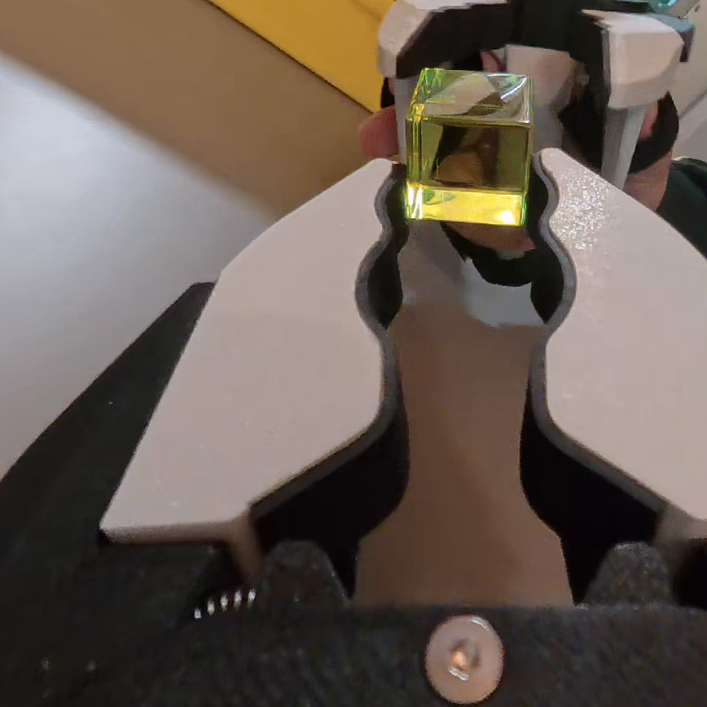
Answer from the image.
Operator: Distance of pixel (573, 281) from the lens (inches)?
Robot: 3.5 in
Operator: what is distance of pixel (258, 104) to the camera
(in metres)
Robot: 0.304 m
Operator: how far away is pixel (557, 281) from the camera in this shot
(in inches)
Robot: 3.7 in
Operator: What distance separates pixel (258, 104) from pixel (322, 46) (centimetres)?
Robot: 6.9 cm
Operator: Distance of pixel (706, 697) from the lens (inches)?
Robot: 2.0 in
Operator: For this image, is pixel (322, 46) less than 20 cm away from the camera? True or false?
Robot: False
